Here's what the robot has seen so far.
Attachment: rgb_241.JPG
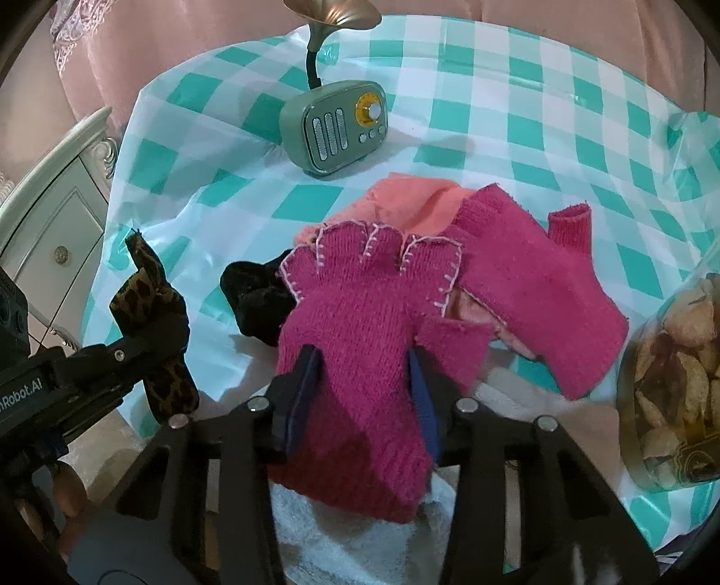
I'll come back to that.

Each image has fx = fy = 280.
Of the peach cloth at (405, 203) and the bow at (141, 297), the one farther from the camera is the peach cloth.
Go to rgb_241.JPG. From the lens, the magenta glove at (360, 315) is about 0.128 meters away.
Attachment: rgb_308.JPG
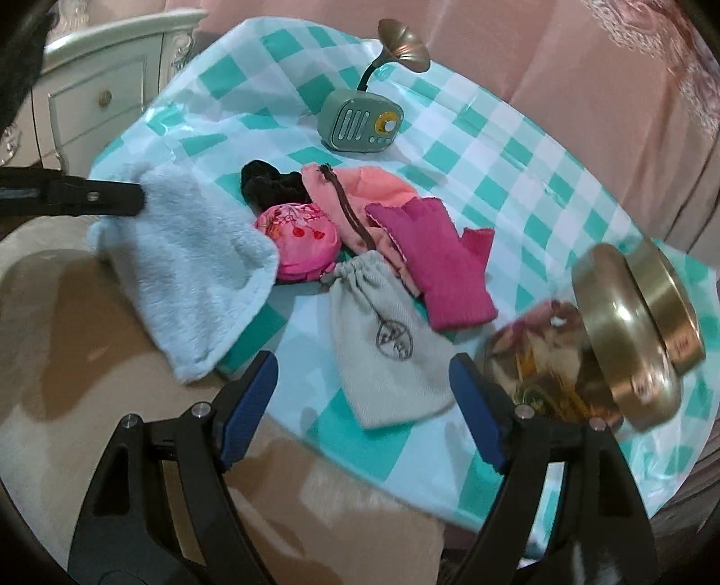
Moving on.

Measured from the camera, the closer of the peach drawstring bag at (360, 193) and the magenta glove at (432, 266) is the magenta glove.
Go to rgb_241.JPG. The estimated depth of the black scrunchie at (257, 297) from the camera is 0.156 meters.
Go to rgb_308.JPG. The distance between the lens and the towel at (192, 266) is 0.143 meters.
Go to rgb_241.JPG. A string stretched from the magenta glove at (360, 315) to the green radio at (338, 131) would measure 0.210 meters.
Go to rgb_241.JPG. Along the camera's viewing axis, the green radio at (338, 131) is 0.251 meters out.
